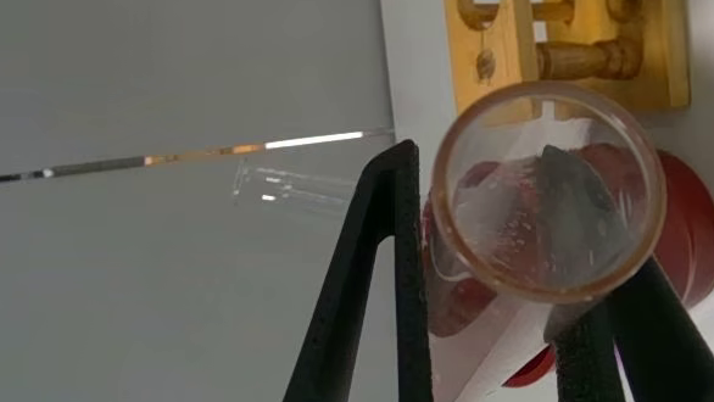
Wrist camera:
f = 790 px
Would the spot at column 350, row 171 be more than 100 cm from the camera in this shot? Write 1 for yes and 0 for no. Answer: 0
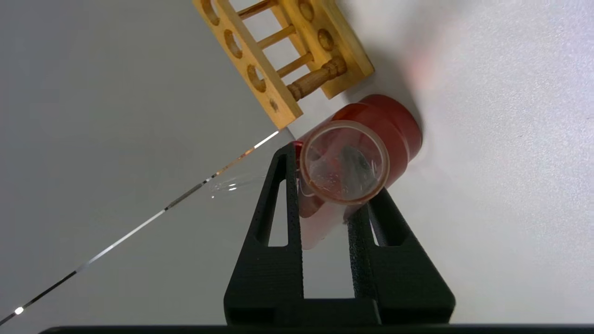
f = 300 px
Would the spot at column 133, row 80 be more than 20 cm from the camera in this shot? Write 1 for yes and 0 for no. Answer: 1
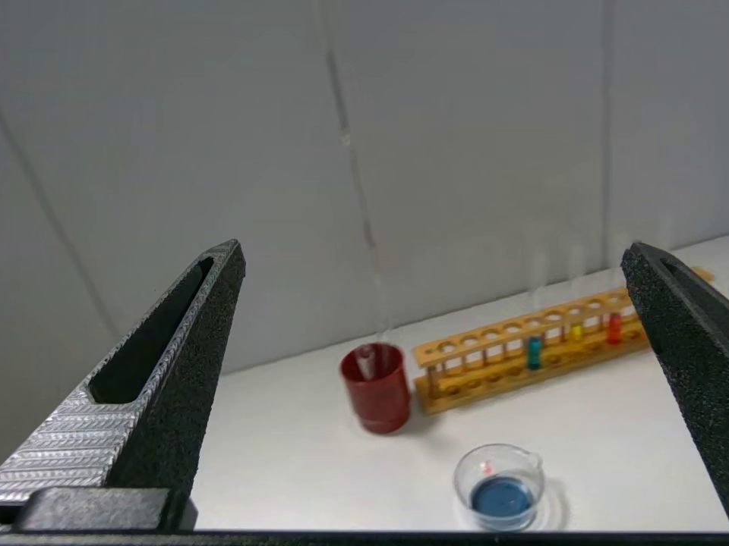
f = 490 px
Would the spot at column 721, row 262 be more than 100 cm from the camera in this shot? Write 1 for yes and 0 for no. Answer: 0
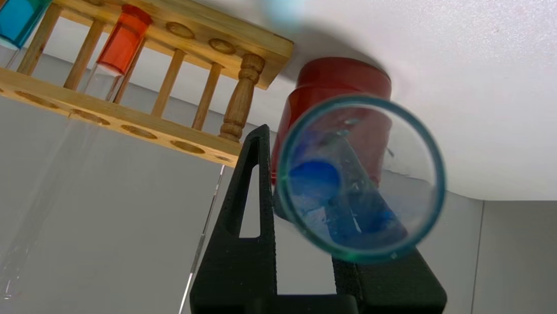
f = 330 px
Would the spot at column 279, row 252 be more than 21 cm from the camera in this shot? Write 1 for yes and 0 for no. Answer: 1
